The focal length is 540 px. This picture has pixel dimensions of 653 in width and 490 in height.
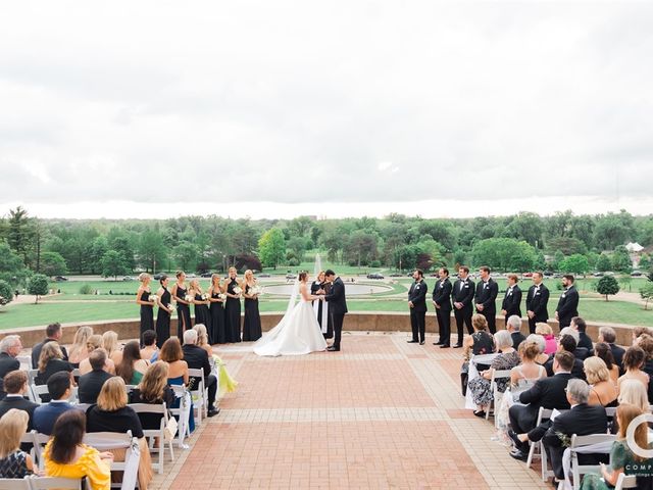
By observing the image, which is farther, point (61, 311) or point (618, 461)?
point (61, 311)

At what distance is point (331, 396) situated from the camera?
10.4 meters

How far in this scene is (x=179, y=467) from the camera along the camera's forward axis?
714 cm

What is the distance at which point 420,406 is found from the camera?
972 cm

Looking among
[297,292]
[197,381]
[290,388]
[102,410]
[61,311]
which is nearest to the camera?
[102,410]

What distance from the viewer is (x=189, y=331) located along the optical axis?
29.6 feet

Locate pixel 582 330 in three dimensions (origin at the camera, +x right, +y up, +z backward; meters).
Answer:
(4.58, -1.53, -9.60)

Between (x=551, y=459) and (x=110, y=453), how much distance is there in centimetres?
501

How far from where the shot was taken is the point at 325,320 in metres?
16.0

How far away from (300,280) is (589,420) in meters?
9.46

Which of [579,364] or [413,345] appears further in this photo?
[413,345]

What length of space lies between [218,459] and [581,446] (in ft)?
15.0

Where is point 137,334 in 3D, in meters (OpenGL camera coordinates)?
(-6.07, -2.86, -17.16)

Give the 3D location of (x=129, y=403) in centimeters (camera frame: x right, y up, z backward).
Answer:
(-264, -212, -717)

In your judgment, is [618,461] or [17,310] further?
[17,310]

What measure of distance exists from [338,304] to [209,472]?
8183 mm

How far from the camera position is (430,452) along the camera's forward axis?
753cm

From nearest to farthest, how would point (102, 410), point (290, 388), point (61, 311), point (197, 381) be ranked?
1. point (102, 410)
2. point (197, 381)
3. point (290, 388)
4. point (61, 311)

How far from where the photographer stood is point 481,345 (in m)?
9.74

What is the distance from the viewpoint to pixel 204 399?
900cm

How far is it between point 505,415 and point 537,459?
2.27 feet

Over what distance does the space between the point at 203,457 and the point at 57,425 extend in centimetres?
311

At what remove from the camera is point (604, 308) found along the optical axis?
42375 millimetres
